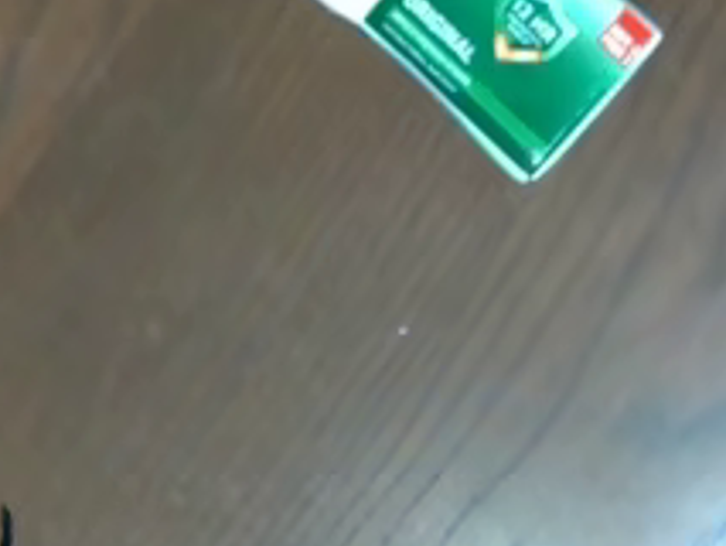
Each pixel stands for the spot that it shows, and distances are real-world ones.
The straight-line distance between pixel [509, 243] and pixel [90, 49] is 5 inches.
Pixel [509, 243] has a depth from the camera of 13 inches.
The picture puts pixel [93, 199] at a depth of 13 inches.
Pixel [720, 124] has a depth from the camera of 12 inches.
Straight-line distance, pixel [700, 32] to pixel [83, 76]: 7 inches.
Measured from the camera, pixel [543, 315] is 13 inches away.
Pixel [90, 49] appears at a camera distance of 13 inches.
